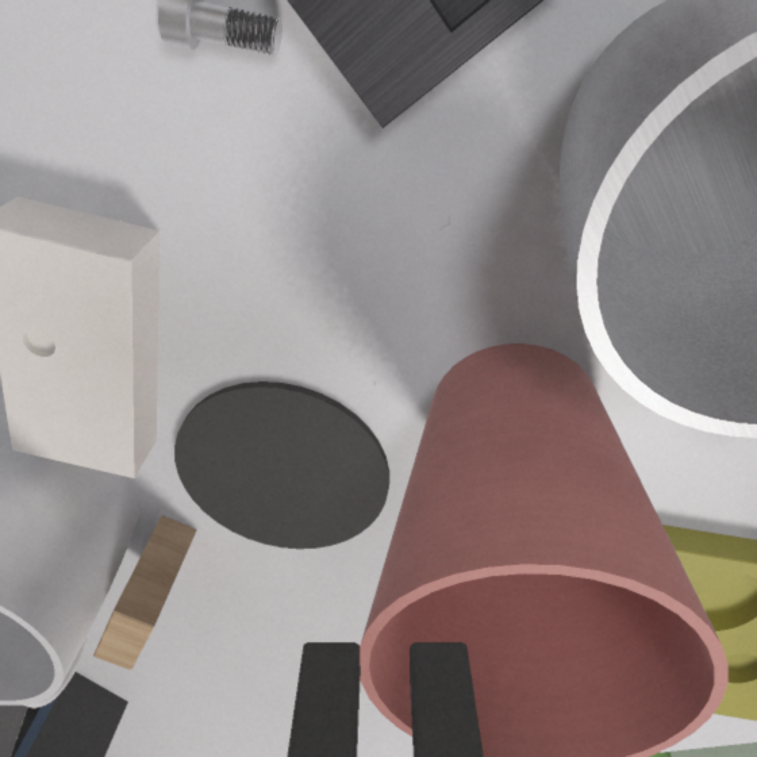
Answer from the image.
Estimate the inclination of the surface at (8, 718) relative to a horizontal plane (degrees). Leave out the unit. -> 90
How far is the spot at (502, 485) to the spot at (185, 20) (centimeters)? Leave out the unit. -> 14.8
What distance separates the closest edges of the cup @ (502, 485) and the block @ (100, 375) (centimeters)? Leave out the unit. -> 10.4
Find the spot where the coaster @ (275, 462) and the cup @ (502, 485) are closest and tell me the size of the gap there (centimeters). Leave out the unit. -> 2.3
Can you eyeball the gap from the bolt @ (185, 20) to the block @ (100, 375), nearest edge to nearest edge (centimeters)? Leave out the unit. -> 6.2
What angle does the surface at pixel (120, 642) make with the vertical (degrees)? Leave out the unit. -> 90
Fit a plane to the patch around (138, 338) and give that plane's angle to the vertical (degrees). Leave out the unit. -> 1
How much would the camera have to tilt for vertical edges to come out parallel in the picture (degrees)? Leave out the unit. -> 54
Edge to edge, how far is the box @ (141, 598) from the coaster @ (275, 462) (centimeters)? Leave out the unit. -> 1.5
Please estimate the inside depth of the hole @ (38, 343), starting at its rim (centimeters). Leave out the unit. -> 0.3
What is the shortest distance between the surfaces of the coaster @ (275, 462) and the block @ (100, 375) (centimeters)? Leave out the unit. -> 0.9
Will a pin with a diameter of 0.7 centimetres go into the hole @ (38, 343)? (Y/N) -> Y
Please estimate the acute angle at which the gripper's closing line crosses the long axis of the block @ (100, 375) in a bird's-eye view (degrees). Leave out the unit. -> 78
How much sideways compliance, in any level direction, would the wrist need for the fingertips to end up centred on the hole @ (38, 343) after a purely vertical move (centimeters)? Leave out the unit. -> 14.0
